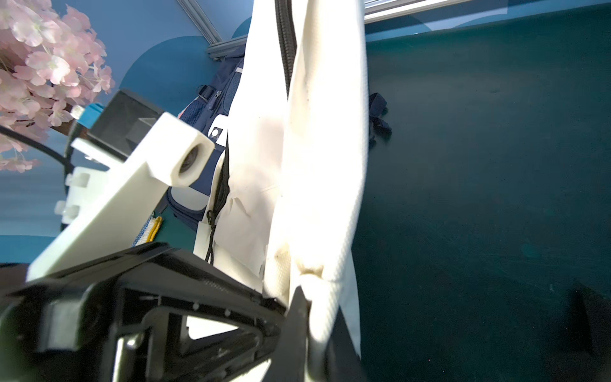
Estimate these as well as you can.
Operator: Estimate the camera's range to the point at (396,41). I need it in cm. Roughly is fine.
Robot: about 48 cm
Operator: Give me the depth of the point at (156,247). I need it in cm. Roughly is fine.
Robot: about 10 cm
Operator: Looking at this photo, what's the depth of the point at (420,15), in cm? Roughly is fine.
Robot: about 43 cm
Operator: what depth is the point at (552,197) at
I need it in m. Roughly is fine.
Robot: about 0.23 m
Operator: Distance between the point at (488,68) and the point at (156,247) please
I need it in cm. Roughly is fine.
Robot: about 49 cm
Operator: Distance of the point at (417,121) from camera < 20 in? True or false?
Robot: true
